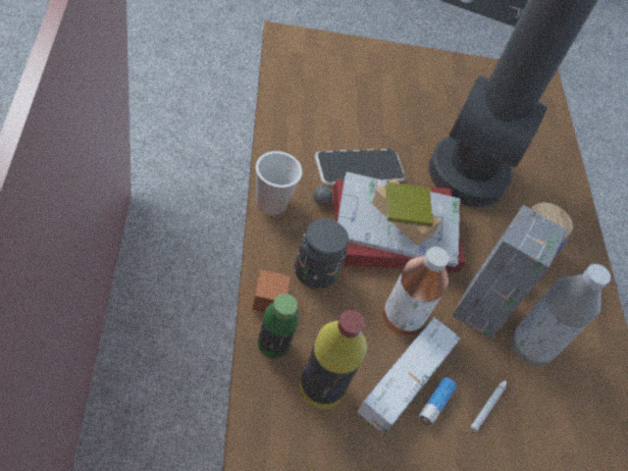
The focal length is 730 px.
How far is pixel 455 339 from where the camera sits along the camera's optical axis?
3.354ft

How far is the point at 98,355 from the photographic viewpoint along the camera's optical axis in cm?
159.8

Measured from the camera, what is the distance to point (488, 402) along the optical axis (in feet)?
3.299

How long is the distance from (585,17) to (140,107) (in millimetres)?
1379

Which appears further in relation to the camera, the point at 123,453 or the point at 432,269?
the point at 123,453

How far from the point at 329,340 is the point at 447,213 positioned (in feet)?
1.274

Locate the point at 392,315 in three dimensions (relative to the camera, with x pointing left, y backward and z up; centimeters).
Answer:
(-11.1, -103.4, -11.4)

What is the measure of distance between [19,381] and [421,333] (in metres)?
0.535

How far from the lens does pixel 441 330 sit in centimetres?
102.6

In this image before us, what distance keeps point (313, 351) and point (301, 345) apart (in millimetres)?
121

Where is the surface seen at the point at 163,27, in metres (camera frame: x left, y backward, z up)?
(0.469, -2.261, 0.647)

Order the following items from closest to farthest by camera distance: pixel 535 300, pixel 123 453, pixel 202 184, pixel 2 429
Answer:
pixel 2 429 → pixel 535 300 → pixel 123 453 → pixel 202 184

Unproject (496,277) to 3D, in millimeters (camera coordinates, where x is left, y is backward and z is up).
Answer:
(-247, -983, -56)

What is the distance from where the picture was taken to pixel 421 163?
1.262 meters

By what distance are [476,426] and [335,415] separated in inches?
7.60

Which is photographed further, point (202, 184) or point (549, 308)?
point (202, 184)

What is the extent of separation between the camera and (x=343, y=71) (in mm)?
1366

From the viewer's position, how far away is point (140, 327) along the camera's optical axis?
1.657 m

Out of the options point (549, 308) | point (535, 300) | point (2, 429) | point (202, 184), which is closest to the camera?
point (2, 429)

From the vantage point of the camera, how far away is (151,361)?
161.3 cm

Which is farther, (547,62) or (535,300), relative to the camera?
(535,300)

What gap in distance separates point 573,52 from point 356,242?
184.9cm

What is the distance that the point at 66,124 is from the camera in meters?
1.001
